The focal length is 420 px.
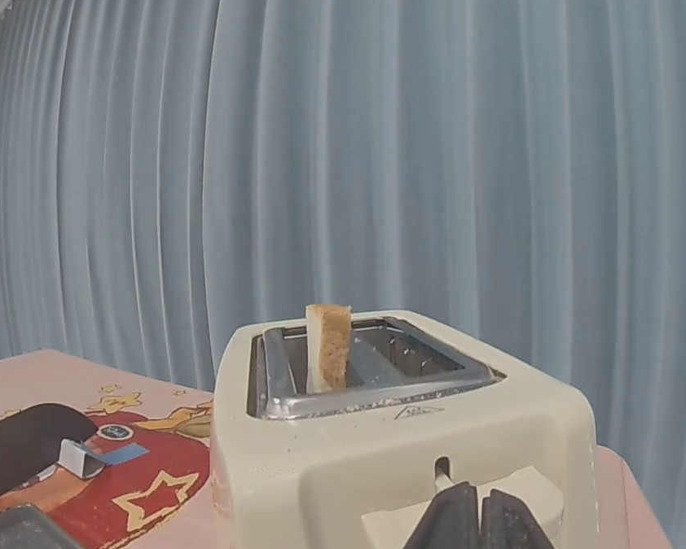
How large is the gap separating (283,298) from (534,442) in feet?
3.666

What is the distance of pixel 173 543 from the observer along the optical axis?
29.2 cm

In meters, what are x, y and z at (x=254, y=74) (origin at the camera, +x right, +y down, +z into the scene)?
(-0.287, -0.586, 1.235)

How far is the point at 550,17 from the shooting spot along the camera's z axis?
29.01 inches

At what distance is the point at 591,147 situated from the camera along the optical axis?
0.718 metres

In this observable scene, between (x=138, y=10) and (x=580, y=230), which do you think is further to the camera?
(x=138, y=10)

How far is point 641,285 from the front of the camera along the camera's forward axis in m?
0.700

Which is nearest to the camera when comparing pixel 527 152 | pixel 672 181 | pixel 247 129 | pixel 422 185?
pixel 672 181

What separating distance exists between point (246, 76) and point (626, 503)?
135.0 cm

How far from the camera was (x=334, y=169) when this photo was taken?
1.055 m

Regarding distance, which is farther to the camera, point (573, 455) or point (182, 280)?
point (182, 280)

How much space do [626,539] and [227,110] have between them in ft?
4.395

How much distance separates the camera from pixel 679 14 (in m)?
0.584

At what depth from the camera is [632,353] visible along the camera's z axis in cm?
72.5

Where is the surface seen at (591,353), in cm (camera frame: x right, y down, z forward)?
(49.8, 16.6, 75.3)

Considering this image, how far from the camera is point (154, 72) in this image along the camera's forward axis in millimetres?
1488

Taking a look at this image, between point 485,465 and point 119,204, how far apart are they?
184.1 cm

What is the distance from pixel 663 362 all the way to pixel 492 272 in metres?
0.404

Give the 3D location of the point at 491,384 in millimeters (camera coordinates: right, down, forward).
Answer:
(52, 40, 143)

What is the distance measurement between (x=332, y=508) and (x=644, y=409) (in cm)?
89.4

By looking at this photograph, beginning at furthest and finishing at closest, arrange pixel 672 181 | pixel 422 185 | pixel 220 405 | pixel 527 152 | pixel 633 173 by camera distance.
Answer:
pixel 422 185
pixel 527 152
pixel 633 173
pixel 672 181
pixel 220 405

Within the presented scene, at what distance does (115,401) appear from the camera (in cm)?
61.6

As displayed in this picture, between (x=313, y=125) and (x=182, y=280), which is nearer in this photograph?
(x=313, y=125)
